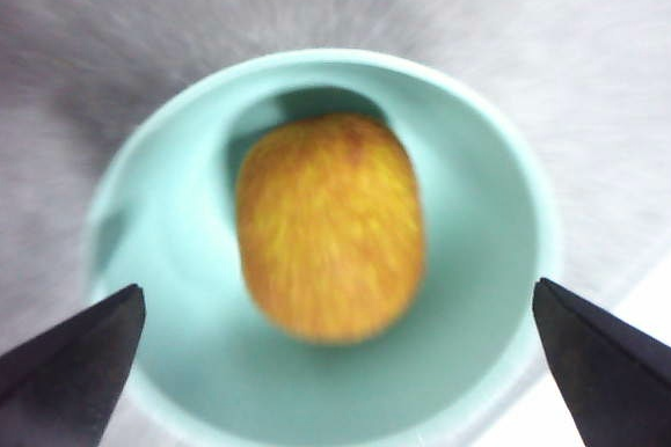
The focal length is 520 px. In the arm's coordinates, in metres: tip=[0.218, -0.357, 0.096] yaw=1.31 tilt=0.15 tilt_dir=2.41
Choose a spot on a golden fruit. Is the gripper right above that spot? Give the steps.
Golden fruit: pixel (330, 227)
Spot straight below the gripper: (339, 255)
Offset right in the picture ≈ -0.002 m
Offset up in the picture ≈ 0.008 m
Picture right, in the arm's axes = (cos(yaw), sin(yaw)) = (cos(1.31), sin(1.31)) = (0.258, 0.966)
Picture up, in the arm's axes = (-sin(yaw), cos(yaw)) = (-0.966, 0.258)
Move = offset right * picture right + offset up * picture up = -0.002 * (0.258, 0.966) + 0.008 * (-0.966, 0.258) = (-0.008, 0.000) m
New position = tip + move = (0.218, -0.357) + (-0.008, 0.000) = (0.210, -0.357) m
Length of the move = sqrt((-0.008)^2 + 0.000^2) = 0.008 m
Lined up (within 0.02 m)? 0.008 < 0.02, so yes
